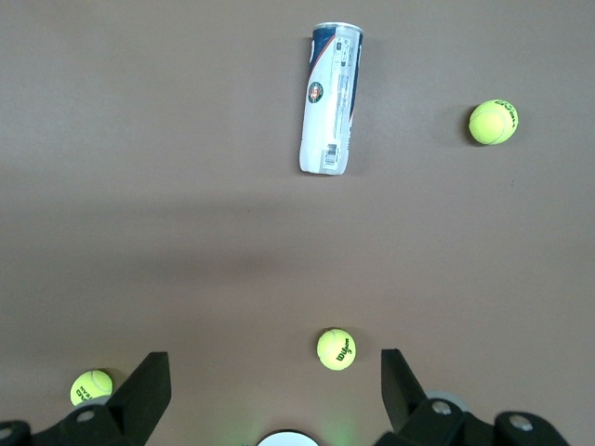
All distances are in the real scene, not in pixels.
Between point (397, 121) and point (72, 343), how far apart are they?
0.71 m

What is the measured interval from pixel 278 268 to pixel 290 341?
0.14m

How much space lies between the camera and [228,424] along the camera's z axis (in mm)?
705

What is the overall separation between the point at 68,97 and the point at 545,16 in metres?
0.75

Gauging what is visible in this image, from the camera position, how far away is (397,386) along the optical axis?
0.12 metres

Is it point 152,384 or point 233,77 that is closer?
point 152,384

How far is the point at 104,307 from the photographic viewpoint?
25.96 inches

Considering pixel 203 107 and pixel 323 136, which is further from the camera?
pixel 203 107

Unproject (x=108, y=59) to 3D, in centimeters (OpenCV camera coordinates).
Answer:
(-30.5, -26.2, 56.7)

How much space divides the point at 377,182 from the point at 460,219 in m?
0.15

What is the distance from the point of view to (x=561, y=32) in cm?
53.9

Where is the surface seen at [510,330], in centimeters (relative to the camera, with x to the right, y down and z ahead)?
(38.2, 19.2, 64.6)

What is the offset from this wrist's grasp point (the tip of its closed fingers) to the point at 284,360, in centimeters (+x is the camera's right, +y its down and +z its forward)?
(-1.9, 19.6, 50.8)

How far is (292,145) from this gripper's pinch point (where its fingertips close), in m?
0.47

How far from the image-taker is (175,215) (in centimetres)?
61.9

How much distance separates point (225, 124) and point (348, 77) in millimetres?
209

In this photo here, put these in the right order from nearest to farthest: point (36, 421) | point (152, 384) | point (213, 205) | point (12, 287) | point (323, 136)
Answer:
point (152, 384) → point (323, 136) → point (213, 205) → point (12, 287) → point (36, 421)

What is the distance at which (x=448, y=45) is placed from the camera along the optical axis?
1.802 feet

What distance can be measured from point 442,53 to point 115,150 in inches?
21.63

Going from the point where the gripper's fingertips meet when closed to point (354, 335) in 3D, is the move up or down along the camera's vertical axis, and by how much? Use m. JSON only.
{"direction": "down", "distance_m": 0.144}

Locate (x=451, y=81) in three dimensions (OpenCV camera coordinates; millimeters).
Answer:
(237, -225, 560)

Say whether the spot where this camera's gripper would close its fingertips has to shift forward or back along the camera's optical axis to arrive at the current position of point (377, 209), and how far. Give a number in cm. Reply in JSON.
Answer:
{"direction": "forward", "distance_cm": 44.4}

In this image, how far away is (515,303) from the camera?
63.5cm

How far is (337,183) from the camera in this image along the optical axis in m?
0.60

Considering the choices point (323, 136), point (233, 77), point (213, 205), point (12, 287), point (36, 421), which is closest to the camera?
point (323, 136)

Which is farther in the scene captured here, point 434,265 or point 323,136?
point 434,265

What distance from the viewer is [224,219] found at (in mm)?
618
